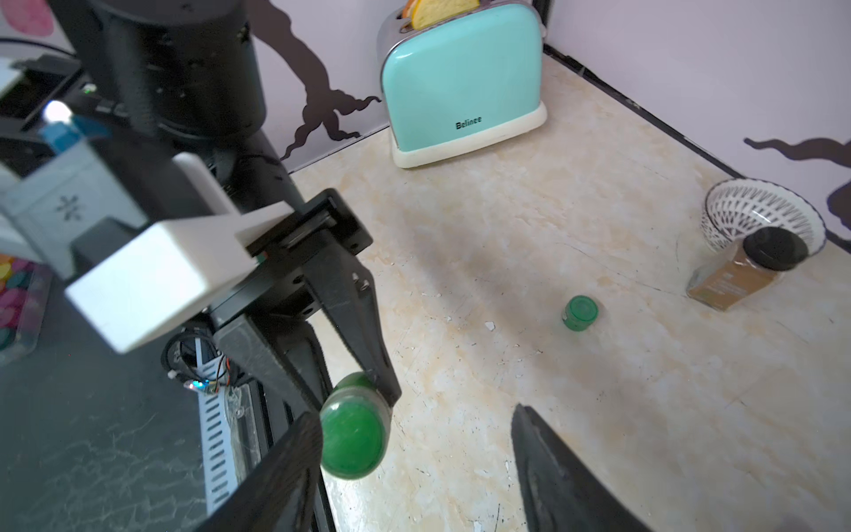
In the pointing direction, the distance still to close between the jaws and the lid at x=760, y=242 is 22 centimetres.
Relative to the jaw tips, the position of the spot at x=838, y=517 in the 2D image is lower.
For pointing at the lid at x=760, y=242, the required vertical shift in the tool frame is down.
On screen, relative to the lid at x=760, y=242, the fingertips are lower.
